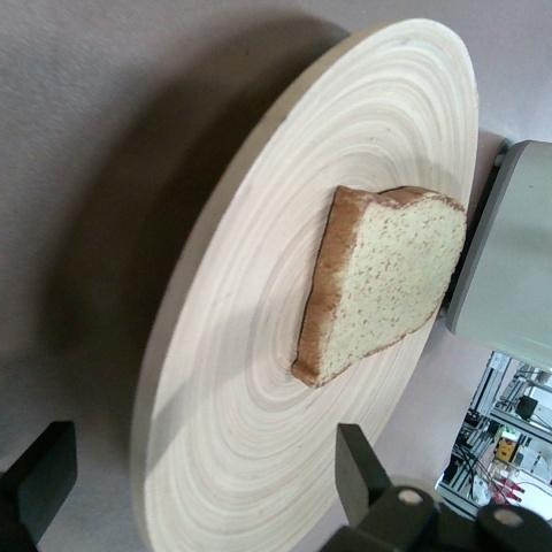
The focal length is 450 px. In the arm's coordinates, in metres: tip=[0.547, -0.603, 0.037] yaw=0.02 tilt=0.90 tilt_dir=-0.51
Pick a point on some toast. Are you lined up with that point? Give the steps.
Toast: pixel (385, 282)
Going straight down, the gripper lands at: (189, 436)
Gap right in the picture ≈ 0.146 m
Gap up in the picture ≈ 0.009 m
Picture right, in the arm's axes = (cos(yaw), sin(yaw)) = (cos(0.02), sin(0.02)) = (1.000, 0.020)
Picture up, in the arm's axes = (-sin(yaw), cos(yaw)) = (-0.020, 1.000)
Move = gap right × picture right + gap up × picture up = 0.146 × (1.000, 0.020) + 0.009 × (-0.020, 1.000) = (0.146, 0.012) m
Goal = tip + move = (0.547, -0.603) + (0.146, 0.012) = (0.693, -0.591) m
Distance to move = √(0.146² + 0.012²) = 0.146 m
Lined up (within 0.02 m)? 0.146 ≥ 0.02, so no
